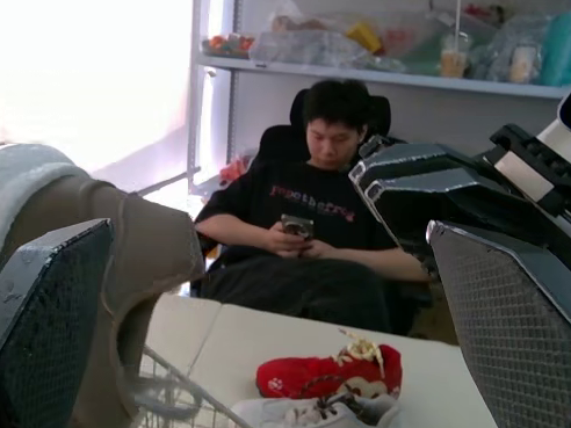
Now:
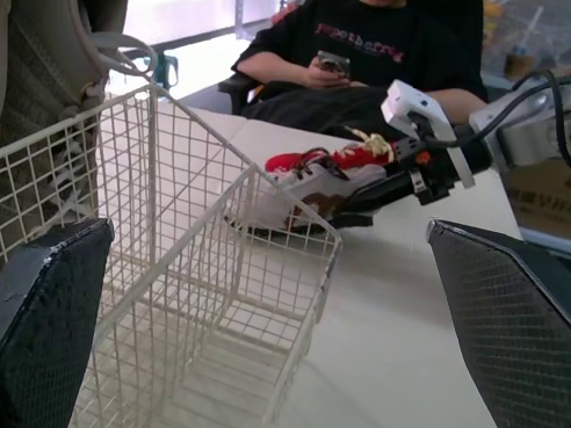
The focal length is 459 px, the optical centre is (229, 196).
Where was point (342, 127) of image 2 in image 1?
[316, 308]
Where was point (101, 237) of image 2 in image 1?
on the gripper
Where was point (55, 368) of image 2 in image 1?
on the gripper
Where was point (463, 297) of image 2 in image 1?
on the gripper
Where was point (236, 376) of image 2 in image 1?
out of view
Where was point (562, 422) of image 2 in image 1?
on the gripper
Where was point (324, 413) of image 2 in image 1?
out of view
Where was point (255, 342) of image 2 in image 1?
out of view
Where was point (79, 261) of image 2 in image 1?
on the gripper
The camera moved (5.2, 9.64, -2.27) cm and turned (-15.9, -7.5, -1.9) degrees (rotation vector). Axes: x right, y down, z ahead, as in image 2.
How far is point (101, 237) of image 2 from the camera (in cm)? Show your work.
Same point in image 1: it moves with the camera, so can't triangulate
Estimated depth ≈ 9.5 cm
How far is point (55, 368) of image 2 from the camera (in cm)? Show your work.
Same point in image 1: it moves with the camera, so can't triangulate
Estimated depth ≈ 7.0 cm
